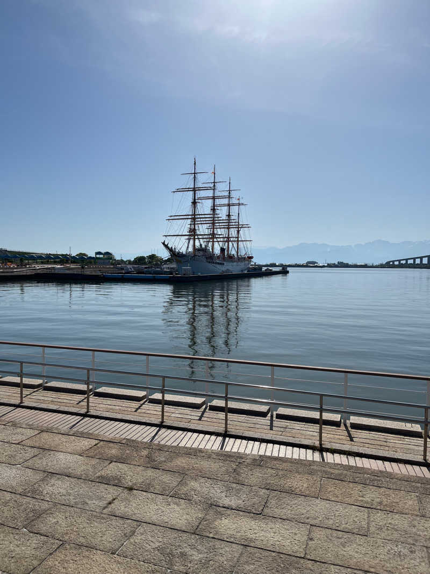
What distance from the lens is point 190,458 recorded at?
6812mm

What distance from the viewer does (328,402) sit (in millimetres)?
15992

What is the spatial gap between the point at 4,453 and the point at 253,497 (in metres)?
4.23

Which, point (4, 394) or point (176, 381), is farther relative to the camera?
point (176, 381)

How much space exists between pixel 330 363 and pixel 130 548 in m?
19.9

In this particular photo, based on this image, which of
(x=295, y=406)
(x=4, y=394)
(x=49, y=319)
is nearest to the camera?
(x=295, y=406)

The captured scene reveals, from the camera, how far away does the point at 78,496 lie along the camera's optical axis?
5594 mm

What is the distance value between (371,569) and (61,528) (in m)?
3.46

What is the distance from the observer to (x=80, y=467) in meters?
6.44

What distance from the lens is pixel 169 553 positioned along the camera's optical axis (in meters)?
4.46

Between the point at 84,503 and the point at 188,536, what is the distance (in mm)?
1551

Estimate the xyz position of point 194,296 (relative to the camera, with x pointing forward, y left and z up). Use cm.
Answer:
(7012, 349, -154)

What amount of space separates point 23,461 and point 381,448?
20.6 feet

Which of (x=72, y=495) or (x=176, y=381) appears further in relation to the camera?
(x=176, y=381)

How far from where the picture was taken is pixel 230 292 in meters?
78.4

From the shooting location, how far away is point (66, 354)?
80.2ft

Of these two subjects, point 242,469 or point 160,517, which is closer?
point 160,517

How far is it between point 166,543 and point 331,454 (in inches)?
141

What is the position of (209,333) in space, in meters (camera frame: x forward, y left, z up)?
(33.72, 0.41, -3.79)

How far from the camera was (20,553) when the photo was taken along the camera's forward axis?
443 cm

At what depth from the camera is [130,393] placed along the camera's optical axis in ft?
35.7

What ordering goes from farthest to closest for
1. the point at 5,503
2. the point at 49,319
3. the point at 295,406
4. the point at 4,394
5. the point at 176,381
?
1. the point at 49,319
2. the point at 176,381
3. the point at 4,394
4. the point at 295,406
5. the point at 5,503

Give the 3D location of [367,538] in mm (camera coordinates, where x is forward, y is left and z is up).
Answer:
(4766, -1752, -2876)
